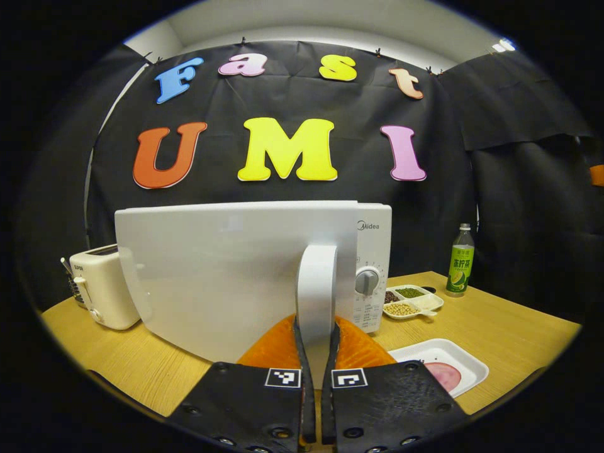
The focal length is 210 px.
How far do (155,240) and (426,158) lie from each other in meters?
0.938

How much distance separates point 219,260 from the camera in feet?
0.491

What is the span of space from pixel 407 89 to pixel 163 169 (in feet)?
3.852

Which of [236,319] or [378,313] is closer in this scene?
[236,319]

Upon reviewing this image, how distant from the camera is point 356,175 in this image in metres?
0.681

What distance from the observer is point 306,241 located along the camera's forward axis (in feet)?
0.463

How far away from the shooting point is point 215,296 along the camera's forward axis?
6.09 inches

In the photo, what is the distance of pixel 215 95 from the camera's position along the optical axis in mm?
608

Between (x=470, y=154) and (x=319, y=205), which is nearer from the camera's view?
(x=319, y=205)

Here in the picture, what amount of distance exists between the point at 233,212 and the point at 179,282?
0.097m

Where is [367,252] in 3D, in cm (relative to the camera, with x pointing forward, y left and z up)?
(25.4, -8.6, -3.9)

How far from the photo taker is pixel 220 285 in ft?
0.501

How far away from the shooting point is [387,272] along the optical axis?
262mm

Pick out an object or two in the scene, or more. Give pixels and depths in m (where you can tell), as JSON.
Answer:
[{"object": "white tray", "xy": [469, 365]}, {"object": "white toaster", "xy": [104, 286]}, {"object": "white microwave", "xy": [372, 251], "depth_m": 0.255}, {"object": "green bottle", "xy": [460, 261], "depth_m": 0.360}]

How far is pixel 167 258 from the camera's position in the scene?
0.156 m

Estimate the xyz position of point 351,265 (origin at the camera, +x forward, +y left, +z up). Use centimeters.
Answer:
(13.8, -3.5, -3.2)

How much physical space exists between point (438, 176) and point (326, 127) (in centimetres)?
54.3

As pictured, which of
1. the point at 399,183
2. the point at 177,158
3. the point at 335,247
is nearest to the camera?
the point at 335,247
